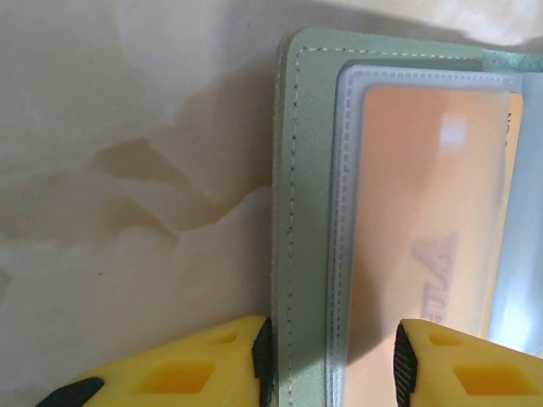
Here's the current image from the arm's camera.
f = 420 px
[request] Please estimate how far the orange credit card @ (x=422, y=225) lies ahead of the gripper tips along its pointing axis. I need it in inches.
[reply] 0.6 inches
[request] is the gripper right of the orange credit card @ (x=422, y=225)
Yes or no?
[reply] no
